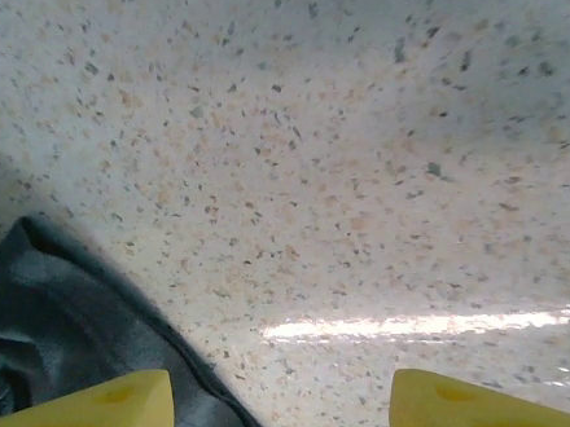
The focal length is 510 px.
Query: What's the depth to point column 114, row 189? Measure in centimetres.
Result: 17.6
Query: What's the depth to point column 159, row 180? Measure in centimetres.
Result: 16.7
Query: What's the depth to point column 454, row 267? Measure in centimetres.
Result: 14.3
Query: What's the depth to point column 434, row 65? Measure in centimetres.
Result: 12.6
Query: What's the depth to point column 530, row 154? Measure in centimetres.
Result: 12.5
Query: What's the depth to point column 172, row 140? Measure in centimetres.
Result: 16.0
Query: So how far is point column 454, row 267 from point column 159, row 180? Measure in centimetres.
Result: 9.6
